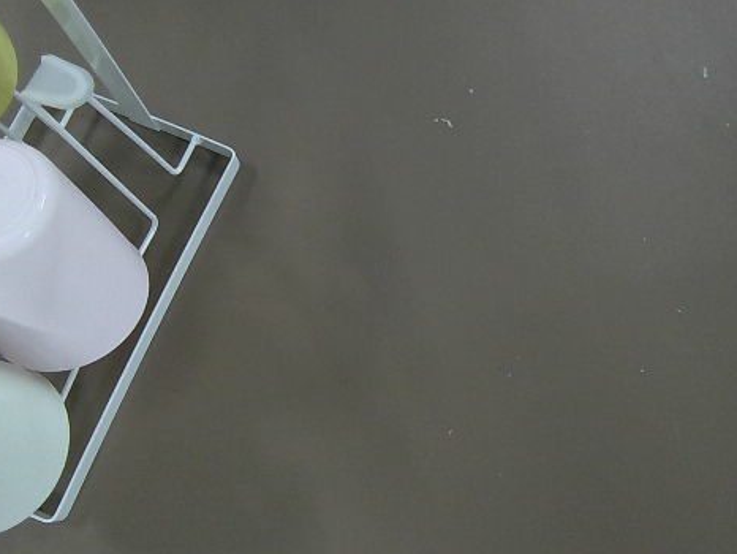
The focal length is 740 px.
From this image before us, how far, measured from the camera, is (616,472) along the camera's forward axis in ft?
1.298

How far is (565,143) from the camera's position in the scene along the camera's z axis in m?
0.450

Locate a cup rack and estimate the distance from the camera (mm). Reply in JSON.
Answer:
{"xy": [117, 396], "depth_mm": 407}

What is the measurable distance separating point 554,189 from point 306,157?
151 mm

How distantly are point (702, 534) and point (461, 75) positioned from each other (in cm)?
30.1

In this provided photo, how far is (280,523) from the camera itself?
39.2 centimetres

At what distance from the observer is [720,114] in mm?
453

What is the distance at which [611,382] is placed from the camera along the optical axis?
1.342 ft

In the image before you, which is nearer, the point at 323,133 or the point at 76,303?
the point at 76,303

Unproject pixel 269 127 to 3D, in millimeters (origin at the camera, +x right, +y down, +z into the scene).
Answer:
(-60, -91, 456)

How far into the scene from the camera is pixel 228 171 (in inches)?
17.27

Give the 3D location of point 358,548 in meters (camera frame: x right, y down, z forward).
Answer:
(-0.006, 0.145, 0.387)

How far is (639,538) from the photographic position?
0.386 metres

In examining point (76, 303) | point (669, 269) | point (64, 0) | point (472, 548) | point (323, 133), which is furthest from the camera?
point (323, 133)

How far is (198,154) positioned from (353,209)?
0.100 m

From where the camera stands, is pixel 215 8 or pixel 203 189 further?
pixel 215 8

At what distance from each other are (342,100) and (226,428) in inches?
8.24

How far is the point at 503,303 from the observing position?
42.3cm
